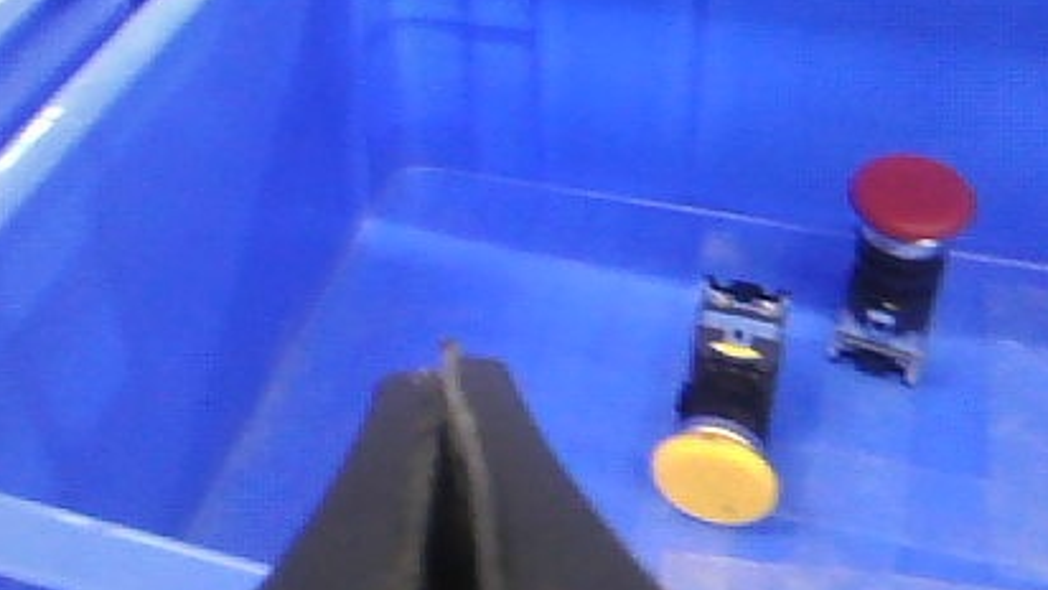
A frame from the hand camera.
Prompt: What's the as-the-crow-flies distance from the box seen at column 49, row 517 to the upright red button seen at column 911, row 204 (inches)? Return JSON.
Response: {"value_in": 12}

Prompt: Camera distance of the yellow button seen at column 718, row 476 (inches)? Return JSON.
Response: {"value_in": 16}

